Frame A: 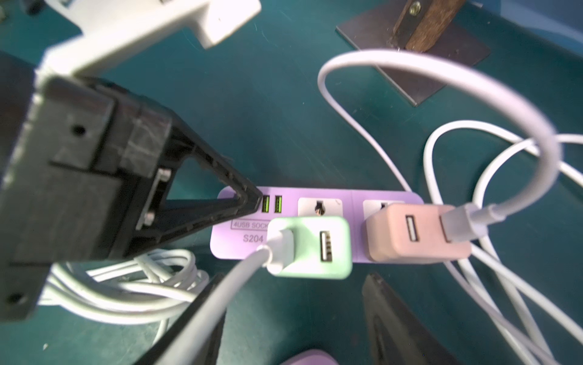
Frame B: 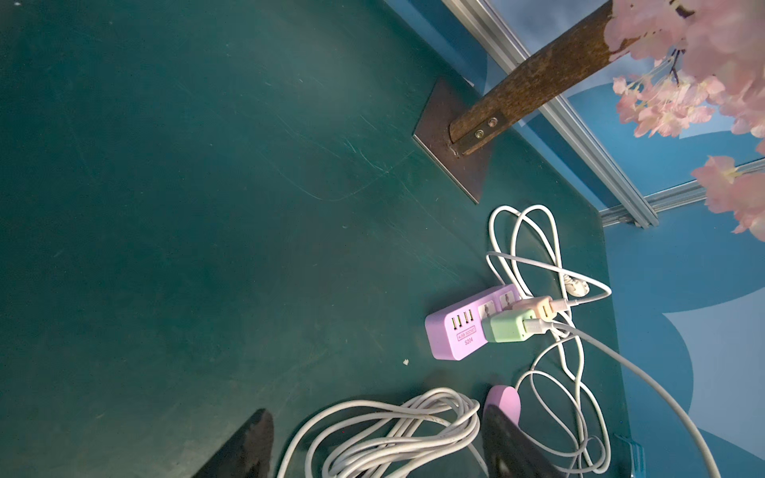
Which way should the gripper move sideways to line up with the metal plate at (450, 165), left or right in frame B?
right

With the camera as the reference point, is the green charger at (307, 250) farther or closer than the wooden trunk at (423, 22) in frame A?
closer

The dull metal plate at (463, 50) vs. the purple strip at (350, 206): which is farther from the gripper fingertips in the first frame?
dull metal plate

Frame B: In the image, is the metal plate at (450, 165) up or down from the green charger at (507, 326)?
up

